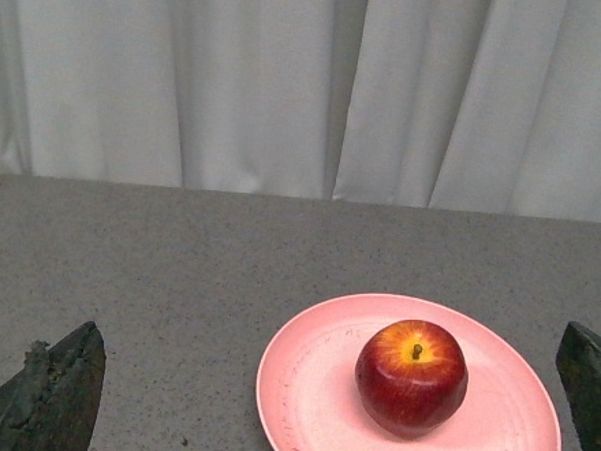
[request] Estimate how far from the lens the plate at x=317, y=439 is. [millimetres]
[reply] around 402 mm
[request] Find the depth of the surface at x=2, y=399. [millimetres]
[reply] around 73 mm
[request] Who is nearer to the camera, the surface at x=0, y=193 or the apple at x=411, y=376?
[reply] the apple at x=411, y=376
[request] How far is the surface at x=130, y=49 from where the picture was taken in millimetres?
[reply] around 632 mm
